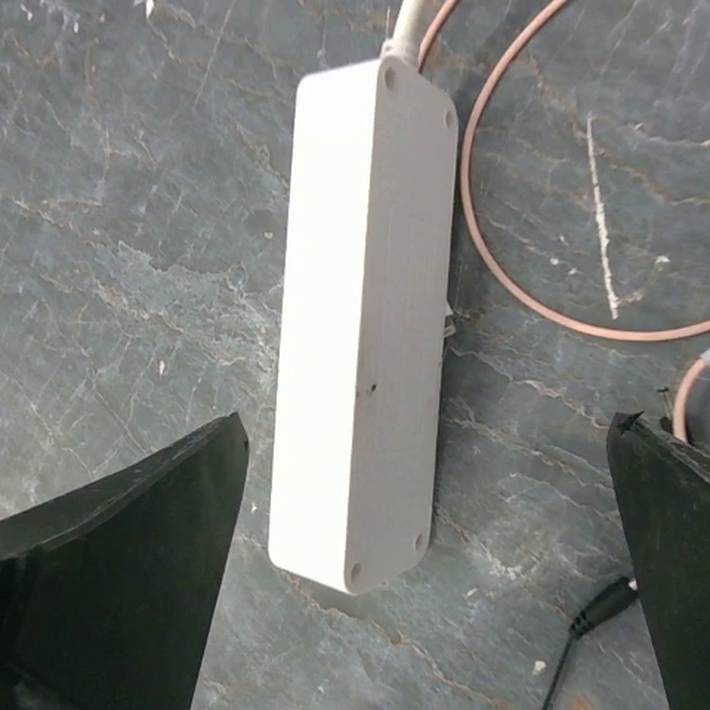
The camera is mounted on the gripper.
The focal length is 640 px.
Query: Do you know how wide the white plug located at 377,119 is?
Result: 5.5 cm
